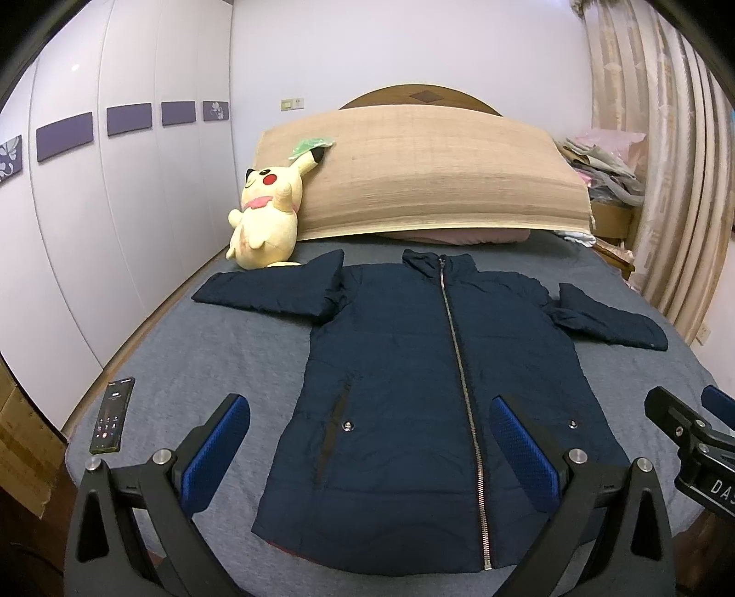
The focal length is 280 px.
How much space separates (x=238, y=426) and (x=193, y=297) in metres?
0.591

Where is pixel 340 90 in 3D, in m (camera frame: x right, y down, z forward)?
(-0.167, -1.467, 1.401)

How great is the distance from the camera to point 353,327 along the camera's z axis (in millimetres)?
471

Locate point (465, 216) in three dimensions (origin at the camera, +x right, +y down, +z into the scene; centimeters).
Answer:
(27.8, -27.7, 72.2)

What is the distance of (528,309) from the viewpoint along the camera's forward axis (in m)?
0.495

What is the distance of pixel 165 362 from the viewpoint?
1.328 ft

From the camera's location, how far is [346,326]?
0.473m

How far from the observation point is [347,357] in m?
0.411

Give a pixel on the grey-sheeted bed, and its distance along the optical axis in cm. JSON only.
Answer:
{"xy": [193, 367], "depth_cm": 39.8}

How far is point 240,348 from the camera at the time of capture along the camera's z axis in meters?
0.438

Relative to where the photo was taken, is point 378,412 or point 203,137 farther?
point 203,137

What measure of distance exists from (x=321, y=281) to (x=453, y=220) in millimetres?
453

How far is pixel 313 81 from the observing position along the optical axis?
136.2 cm

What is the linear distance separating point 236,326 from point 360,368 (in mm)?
256

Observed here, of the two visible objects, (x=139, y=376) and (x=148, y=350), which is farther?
(x=148, y=350)

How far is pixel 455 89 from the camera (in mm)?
1293

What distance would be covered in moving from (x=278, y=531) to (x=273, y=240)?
0.572 metres

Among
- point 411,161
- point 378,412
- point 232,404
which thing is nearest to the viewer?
point 232,404
